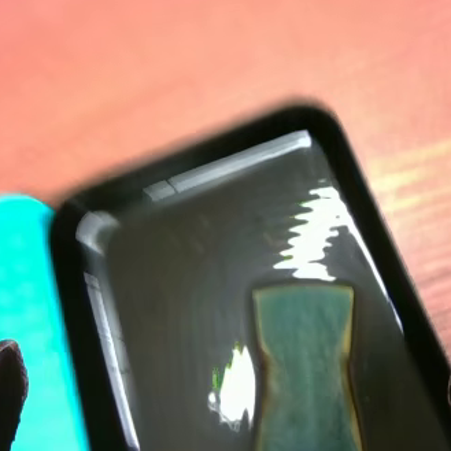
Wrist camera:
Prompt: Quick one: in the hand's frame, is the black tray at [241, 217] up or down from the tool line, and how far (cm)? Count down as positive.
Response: 6.0

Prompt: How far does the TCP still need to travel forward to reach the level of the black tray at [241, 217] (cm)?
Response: 19.1

